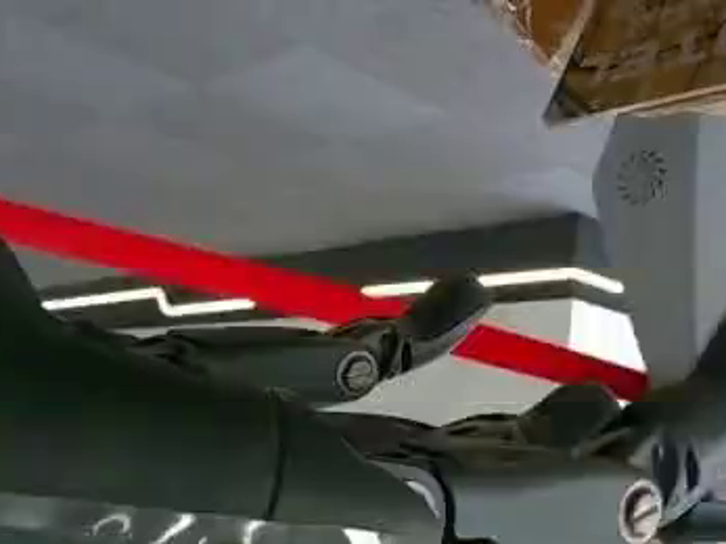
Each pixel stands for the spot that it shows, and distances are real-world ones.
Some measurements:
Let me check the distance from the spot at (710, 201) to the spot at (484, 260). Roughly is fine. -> Approximately 2.2 meters.
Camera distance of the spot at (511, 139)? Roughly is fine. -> Approximately 2.7 meters.
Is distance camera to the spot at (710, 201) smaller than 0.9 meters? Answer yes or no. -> No.
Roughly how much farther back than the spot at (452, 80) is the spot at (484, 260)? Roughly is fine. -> Approximately 1.2 meters.
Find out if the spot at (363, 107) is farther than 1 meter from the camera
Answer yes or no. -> Yes.
